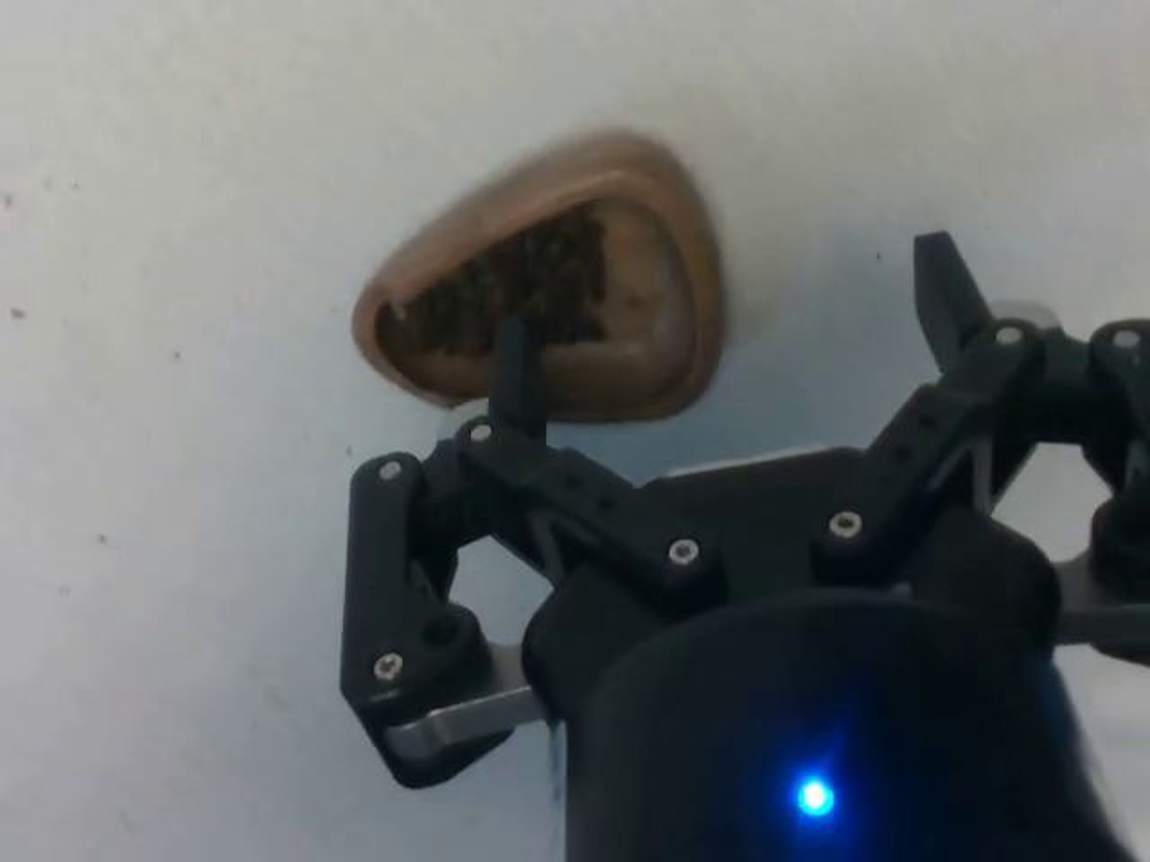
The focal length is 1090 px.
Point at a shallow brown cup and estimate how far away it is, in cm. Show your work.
Position in the image: (658, 297)
Opposite edges: (371, 277), (723, 277)
Apparent size = 723 − 371 = 352 px
Actual size ≈ 9.2 cm
Depth = focal length × actual size / apparent size = 1090 × 9.2 / 352 = 28.5 cm
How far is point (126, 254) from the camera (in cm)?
29.1
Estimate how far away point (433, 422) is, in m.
0.326
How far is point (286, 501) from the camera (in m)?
0.342
